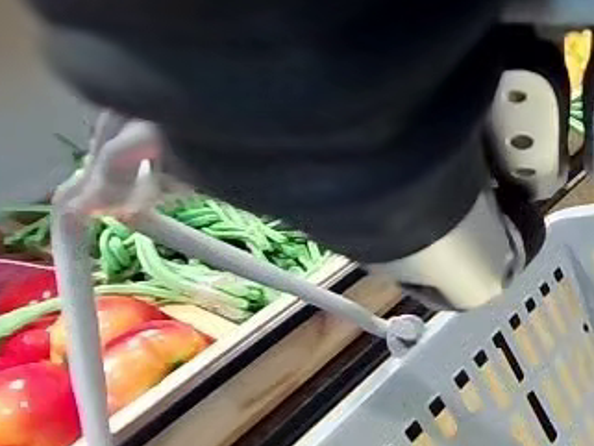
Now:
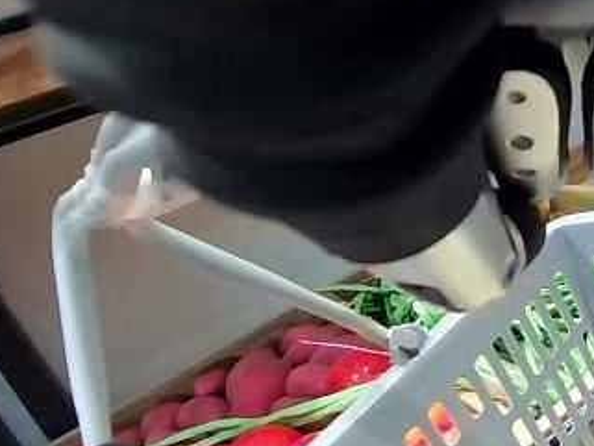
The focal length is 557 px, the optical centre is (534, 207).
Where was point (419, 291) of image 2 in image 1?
on the gripper
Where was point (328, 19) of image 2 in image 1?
on the gripper
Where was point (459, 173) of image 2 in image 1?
on the gripper
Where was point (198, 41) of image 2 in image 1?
on the gripper
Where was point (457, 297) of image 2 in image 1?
on the gripper
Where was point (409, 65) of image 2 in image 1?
on the gripper
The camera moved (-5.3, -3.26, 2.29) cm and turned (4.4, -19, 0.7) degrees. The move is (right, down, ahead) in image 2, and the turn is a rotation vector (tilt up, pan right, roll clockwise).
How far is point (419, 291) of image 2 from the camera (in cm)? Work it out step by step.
In image 1: it moves with the camera, so can't triangulate
Depth by eye ≈ 10.4 cm
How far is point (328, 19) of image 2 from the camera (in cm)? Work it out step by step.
In image 1: it moves with the camera, so can't triangulate
Depth by eye ≈ 5.4 cm
